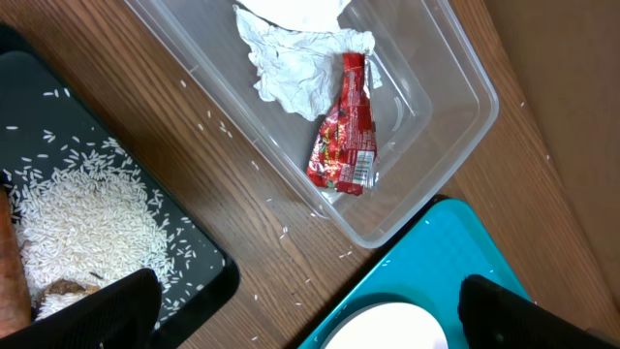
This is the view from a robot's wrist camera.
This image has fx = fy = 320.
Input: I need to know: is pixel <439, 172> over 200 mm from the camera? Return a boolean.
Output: True
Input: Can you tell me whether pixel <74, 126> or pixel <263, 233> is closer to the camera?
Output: Pixel <74, 126>.
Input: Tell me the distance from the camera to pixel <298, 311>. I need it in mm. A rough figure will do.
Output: Approx. 340 mm.
